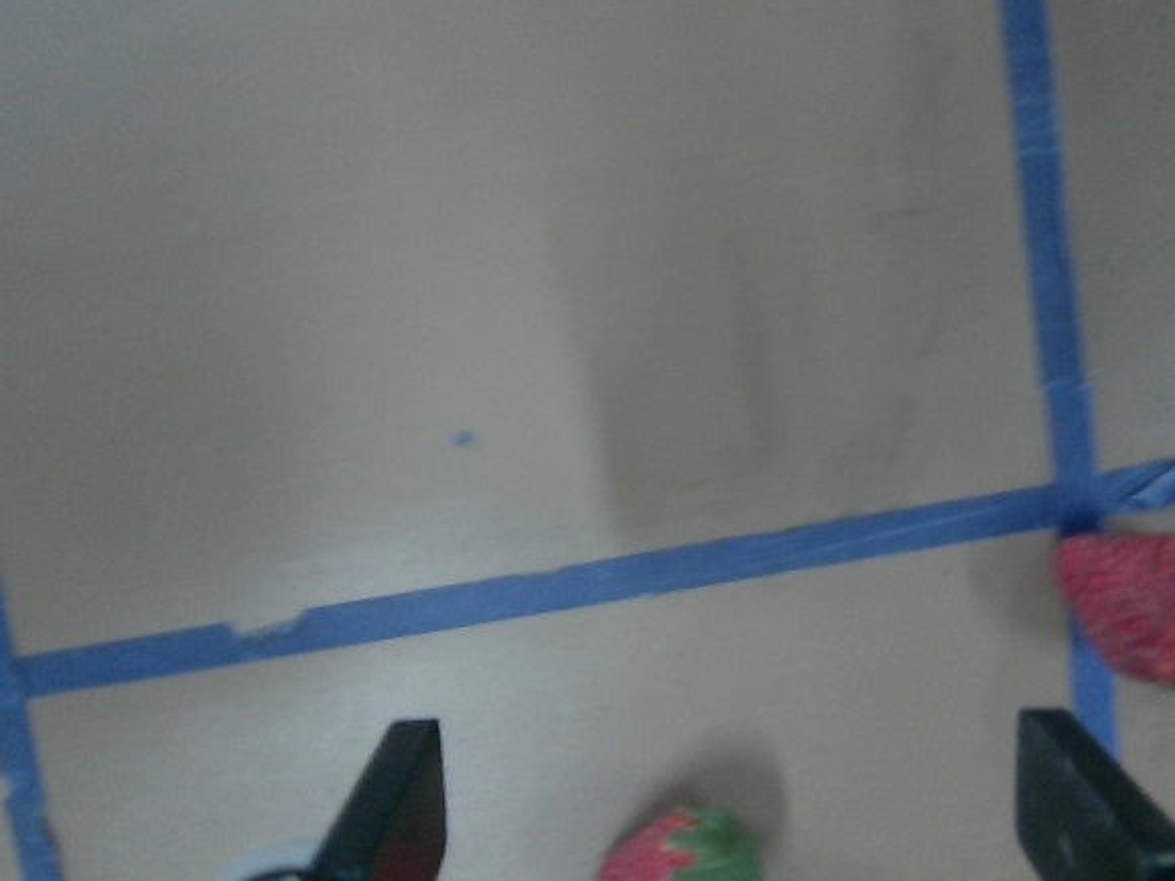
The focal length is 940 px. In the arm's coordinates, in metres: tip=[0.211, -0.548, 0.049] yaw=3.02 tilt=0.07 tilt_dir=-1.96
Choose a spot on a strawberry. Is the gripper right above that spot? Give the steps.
Strawberry: pixel (1157, 601)
Where the gripper would land: (705, 645)
Gap right in the picture ~ 0.089 m
Gap up in the picture ~ 0.014 m
Picture right, in the arm's axes = (cos(yaw), sin(yaw)) = (cos(3.02), sin(3.02)) = (-0.993, 0.121)
Picture up, in the arm's axes = (-sin(yaw), cos(yaw)) = (-0.121, -0.993)
Move = gap right * picture right + gap up * picture up = 0.089 * (-0.993, 0.121) + 0.014 * (-0.121, -0.993) = (-0.090, -0.003) m
Goal = tip + move = (0.211, -0.548) + (-0.090, -0.003) = (0.121, -0.551) m
Distance to move = sqrt((-0.090)**2 + (-0.003)**2) = 0.090 m
Lined up (within 0.02 m)? 0.090 >= 0.02, so no
